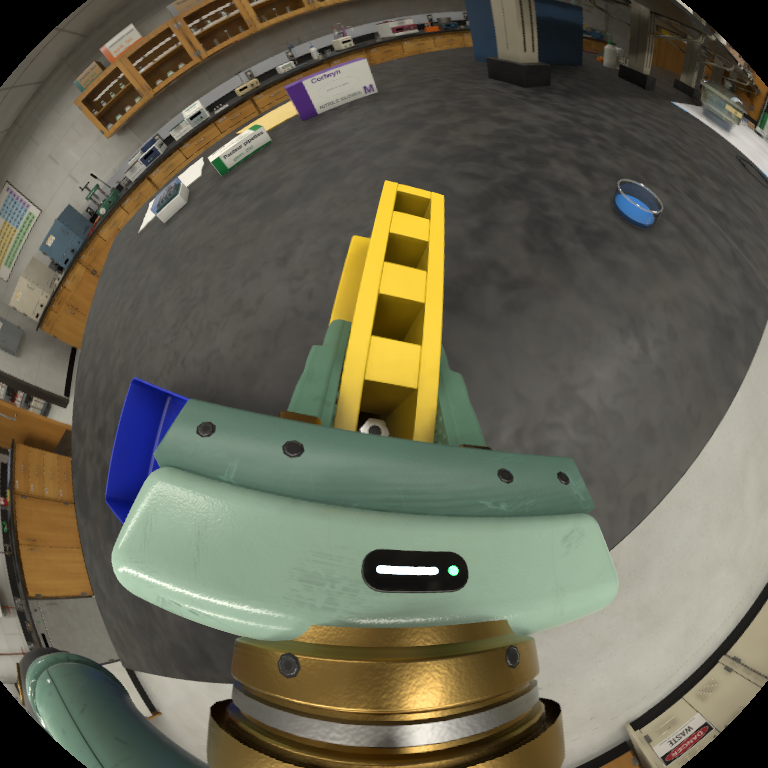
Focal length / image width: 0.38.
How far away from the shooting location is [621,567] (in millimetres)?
723

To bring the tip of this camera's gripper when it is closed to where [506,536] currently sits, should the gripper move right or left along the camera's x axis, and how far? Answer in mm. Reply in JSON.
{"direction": "right", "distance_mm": 25}

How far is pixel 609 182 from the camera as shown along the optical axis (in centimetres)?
26.8

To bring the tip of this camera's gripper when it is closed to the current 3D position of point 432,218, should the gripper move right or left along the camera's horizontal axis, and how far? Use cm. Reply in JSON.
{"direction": "right", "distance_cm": 2.6}

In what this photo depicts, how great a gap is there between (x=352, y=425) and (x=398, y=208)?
132 millimetres

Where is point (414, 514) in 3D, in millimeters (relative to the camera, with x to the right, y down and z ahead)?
(6, 26, 55)

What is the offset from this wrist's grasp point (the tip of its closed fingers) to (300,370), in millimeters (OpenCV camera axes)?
(-84, 7, 134)

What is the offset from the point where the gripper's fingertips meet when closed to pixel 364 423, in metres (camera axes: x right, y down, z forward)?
(-0.010, 0.041, 0.003)

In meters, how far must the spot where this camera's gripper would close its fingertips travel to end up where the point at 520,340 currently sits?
0.15

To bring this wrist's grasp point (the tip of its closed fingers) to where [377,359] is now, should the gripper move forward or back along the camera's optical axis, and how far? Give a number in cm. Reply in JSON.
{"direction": "back", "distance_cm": 4.4}

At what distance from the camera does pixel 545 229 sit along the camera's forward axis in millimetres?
268

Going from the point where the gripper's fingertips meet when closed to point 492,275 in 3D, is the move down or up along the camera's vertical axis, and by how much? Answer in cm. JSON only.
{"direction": "up", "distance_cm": 8.8}

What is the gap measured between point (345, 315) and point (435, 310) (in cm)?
7.0

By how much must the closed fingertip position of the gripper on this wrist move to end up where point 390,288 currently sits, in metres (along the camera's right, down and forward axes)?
(0.003, -0.020, -0.034)

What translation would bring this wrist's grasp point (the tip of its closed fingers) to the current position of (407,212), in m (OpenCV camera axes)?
(0.014, -0.083, 0.003)

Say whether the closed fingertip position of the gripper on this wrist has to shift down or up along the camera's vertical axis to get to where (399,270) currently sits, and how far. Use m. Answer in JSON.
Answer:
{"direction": "up", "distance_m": 0.030}

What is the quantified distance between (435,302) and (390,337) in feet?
0.13

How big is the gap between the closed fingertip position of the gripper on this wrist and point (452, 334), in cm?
12.4

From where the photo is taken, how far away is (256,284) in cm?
35.0

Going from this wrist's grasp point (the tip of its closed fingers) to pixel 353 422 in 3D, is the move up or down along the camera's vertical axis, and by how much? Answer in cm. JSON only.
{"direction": "down", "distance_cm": 3.3}
